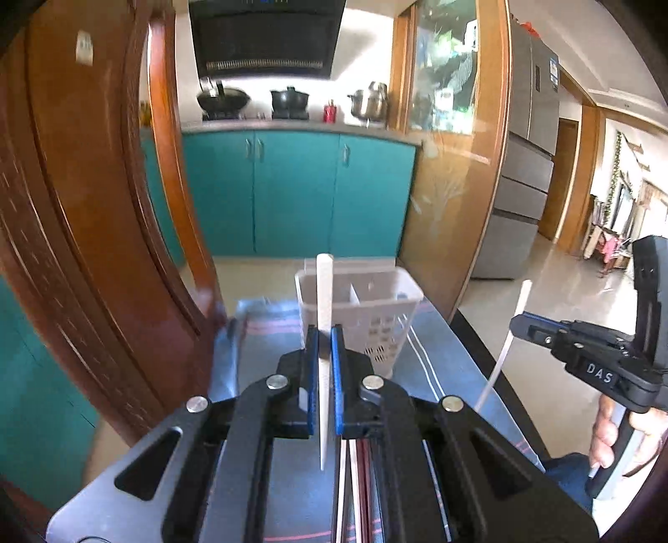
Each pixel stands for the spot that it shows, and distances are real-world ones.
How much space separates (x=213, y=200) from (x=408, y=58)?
1.536 metres

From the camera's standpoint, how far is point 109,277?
0.130 m

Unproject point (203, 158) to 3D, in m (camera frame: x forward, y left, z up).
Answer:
(1.114, 0.607, 0.565)

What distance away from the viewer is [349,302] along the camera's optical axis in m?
0.341

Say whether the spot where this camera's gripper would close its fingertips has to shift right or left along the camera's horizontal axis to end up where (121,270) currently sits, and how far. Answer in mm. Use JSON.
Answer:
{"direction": "left", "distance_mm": 150}

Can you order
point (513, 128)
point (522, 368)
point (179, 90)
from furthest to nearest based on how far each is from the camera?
point (179, 90), point (513, 128), point (522, 368)

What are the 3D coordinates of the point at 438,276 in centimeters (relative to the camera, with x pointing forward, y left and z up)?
(110.3, -53.2, -3.0)

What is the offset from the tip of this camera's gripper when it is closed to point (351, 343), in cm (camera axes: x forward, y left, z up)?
(16.8, -3.4, -5.4)

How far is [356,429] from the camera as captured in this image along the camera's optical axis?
66 mm

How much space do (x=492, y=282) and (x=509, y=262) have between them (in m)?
0.203

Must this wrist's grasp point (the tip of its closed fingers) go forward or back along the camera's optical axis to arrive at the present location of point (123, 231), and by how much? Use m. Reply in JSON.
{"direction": "forward", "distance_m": 0.025}

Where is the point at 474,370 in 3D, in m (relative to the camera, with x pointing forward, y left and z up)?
(0.348, -0.251, -0.168)

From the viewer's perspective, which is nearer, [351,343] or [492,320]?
[351,343]

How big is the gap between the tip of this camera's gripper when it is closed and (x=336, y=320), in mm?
145

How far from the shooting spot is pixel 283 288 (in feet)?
4.164

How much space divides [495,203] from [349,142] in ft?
3.084

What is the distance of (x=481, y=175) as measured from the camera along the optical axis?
2.526 ft

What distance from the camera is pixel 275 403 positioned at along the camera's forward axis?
7.1cm

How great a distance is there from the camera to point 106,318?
119mm

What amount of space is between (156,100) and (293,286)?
1121mm

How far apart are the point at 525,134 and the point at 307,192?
1.390 meters

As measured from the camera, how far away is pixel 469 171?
2.787ft

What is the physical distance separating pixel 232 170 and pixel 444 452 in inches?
52.97

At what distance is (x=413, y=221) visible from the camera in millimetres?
1349

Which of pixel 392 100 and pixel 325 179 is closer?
pixel 325 179

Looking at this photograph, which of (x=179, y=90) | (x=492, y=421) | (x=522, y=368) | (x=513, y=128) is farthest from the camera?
(x=179, y=90)
